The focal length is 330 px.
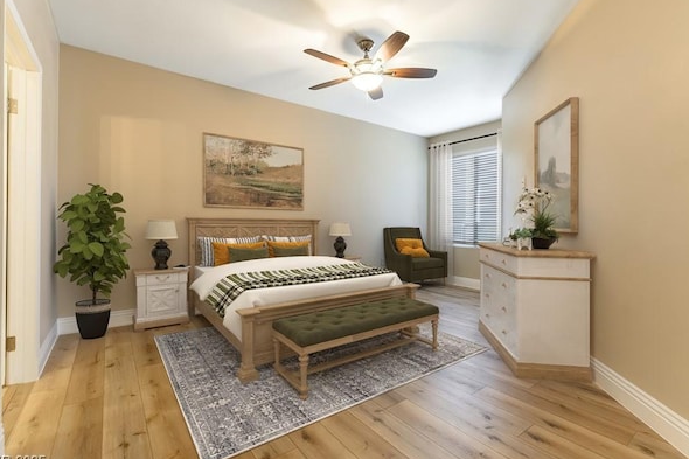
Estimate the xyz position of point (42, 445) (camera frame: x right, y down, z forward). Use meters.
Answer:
(-1.58, 1.13, 1.78)

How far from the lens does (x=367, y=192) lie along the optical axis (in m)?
6.05

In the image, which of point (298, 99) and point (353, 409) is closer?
point (353, 409)

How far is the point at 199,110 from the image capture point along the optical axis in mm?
4305

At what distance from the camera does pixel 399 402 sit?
2.18 meters

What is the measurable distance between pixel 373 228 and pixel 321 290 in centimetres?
330

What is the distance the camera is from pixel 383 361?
282cm

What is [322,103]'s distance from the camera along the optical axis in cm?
510

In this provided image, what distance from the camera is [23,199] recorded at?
96.9 inches

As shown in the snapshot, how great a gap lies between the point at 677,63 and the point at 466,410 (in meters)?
2.36

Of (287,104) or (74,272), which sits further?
(287,104)

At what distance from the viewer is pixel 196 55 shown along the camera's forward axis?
366 cm

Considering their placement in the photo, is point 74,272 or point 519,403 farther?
point 74,272

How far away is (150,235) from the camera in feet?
12.1

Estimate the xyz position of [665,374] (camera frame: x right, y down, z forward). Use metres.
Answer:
(1.84, 0.83, 1.83)

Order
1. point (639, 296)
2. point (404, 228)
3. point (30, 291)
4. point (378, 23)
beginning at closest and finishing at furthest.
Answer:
point (639, 296) < point (30, 291) < point (378, 23) < point (404, 228)

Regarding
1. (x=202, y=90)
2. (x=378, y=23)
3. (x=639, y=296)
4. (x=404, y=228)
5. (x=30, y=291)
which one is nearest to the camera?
(x=639, y=296)

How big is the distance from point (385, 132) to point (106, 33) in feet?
14.3

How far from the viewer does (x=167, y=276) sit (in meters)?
3.78

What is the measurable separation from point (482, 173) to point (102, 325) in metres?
5.90

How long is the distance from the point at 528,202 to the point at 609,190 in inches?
24.4

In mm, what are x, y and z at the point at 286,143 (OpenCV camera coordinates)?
(-882, -1333, 5063)

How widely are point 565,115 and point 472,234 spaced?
3493 mm
